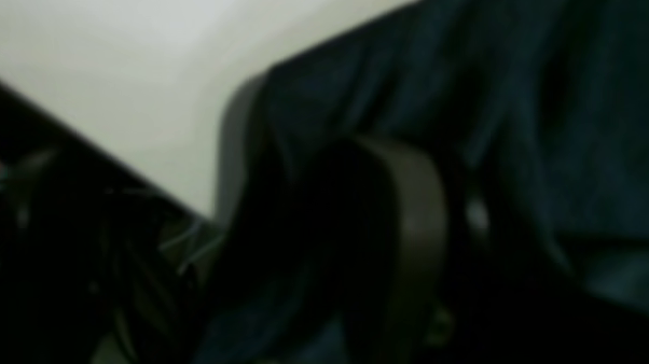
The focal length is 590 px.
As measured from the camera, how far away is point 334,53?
10.2 centimetres

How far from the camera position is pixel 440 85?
0.11 m

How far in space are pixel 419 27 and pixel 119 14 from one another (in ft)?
0.17

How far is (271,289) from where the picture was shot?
0.10 meters

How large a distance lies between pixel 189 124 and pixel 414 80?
3.9 cm

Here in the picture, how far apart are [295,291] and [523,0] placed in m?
0.07

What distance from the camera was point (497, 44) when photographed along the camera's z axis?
113 millimetres

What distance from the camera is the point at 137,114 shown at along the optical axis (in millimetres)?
92

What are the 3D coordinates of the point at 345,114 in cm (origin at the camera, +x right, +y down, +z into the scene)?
(0.3, -1.1, 10.0)

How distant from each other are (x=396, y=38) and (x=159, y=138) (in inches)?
1.72

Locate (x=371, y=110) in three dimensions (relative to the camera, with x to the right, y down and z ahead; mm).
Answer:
(7, -12, 102)

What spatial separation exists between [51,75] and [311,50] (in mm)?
43

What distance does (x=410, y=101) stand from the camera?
0.11 meters

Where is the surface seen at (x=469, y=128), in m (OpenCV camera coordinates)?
(0.025, -0.009, 0.112)

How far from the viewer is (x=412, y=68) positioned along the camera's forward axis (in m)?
0.10

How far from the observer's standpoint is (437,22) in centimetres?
10.7

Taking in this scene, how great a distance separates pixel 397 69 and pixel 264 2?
2.5 cm

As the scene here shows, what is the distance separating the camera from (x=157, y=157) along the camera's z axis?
0.10 meters
